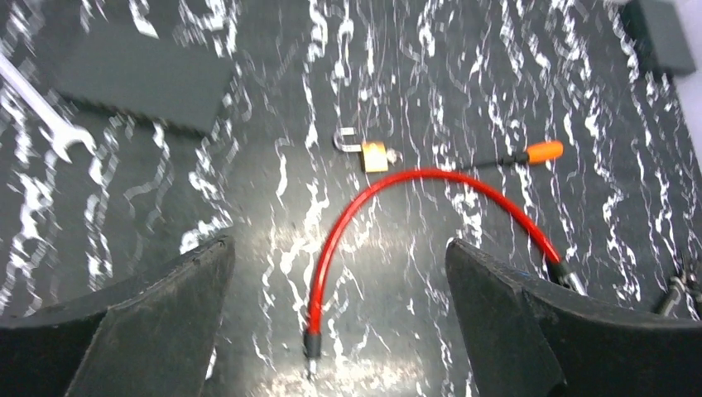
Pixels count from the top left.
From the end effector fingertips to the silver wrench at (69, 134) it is 378 mm.
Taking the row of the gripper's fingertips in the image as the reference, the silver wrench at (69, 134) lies above it.
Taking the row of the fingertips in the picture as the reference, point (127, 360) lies below it.
